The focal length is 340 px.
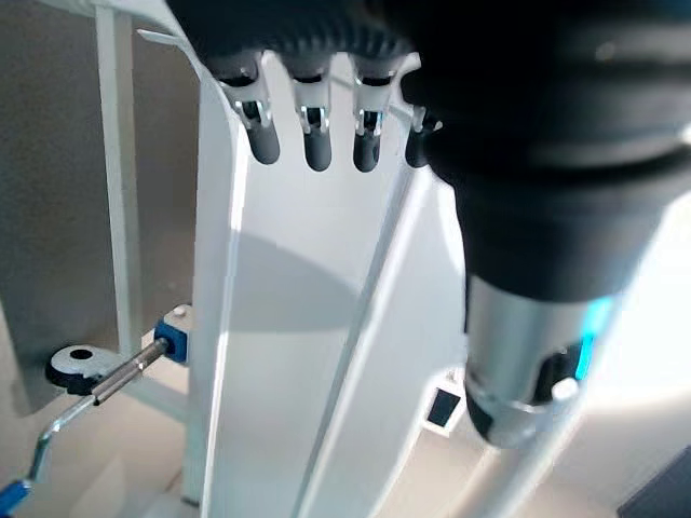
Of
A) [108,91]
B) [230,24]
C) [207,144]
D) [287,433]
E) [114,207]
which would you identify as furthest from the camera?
[114,207]

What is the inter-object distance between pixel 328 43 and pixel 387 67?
63 mm

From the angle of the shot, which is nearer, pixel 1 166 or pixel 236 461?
pixel 236 461

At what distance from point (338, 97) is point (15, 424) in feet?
2.50

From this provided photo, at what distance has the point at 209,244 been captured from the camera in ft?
1.01

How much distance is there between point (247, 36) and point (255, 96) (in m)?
0.06

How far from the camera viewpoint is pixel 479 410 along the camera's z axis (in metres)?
0.09

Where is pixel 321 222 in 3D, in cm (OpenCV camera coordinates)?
(-2.2, -3.8, 23.5)

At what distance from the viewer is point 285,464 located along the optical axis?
1.062 feet

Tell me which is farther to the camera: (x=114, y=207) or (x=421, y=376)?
(x=114, y=207)

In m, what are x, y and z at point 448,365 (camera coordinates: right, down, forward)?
(0.069, 0.063, 0.243)

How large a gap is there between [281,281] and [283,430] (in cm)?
14.6

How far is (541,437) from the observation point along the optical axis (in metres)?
0.22

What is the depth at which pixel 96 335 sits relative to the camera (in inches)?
26.00

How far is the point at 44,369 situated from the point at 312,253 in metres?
0.64

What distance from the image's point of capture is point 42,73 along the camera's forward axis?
1.496 ft

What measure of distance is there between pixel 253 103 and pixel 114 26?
0.41m

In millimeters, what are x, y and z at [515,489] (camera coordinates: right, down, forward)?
(116, 151, 240)

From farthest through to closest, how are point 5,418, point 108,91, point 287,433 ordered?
point 5,418 > point 108,91 > point 287,433

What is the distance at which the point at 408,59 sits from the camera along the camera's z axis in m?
0.14

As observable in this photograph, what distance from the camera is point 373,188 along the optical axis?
0.713 feet

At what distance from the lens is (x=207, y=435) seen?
349 mm
